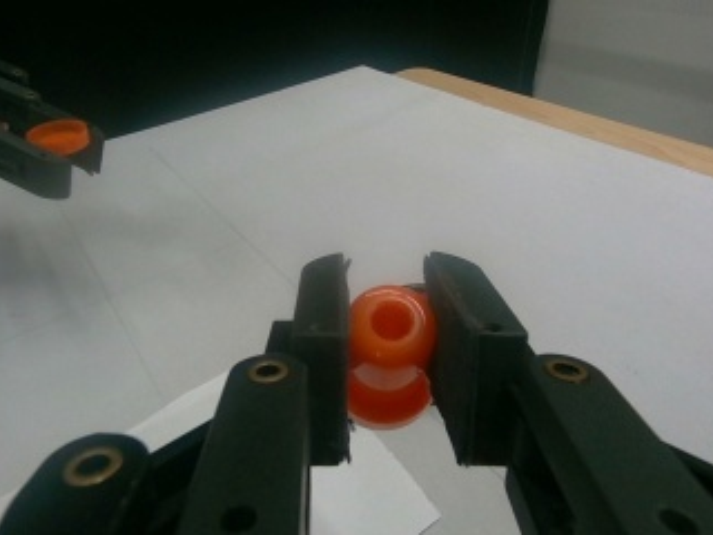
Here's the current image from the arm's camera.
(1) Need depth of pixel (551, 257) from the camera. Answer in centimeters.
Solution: Pixel (551, 257) sits about 29.1 centimeters away.
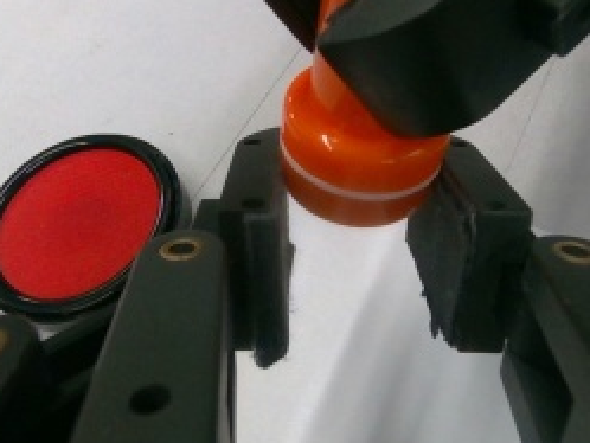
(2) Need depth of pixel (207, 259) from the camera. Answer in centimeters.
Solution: Pixel (207, 259) sits about 6.7 centimeters away.
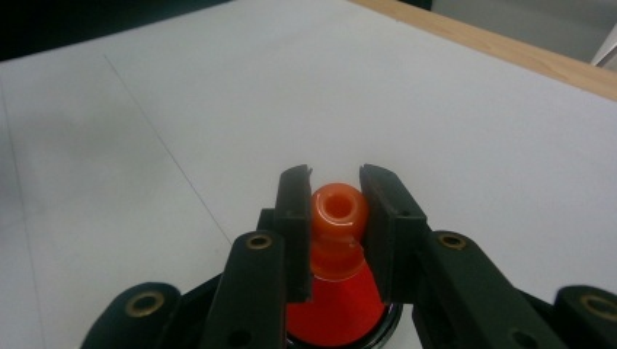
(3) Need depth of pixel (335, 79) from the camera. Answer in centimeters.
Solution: Pixel (335, 79) sits about 28.5 centimeters away.
